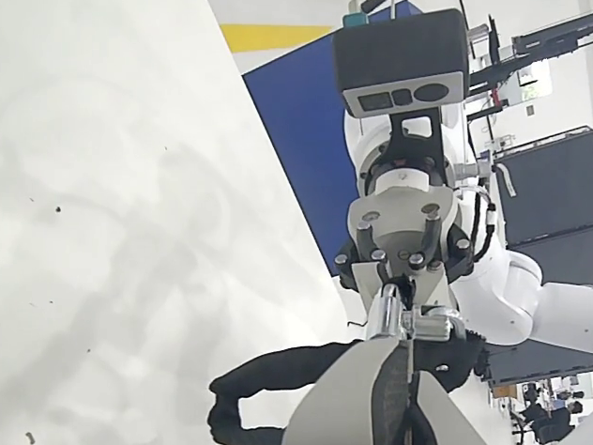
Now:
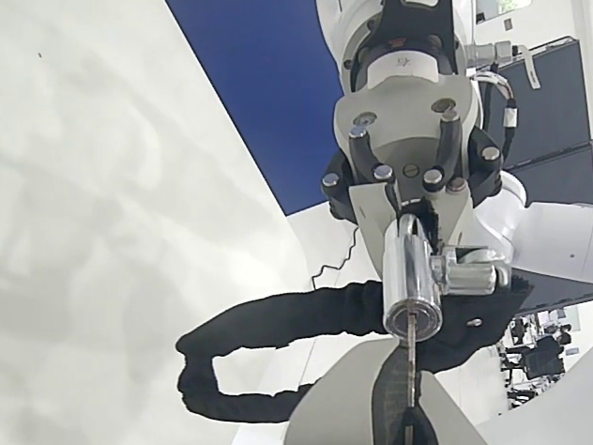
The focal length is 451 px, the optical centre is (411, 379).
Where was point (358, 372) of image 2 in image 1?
moved
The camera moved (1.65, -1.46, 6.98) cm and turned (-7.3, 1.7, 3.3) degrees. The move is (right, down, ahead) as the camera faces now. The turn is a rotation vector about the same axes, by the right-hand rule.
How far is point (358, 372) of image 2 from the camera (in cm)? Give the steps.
In image 1: it moved, so can't triangulate
Depth ≈ 11.8 cm
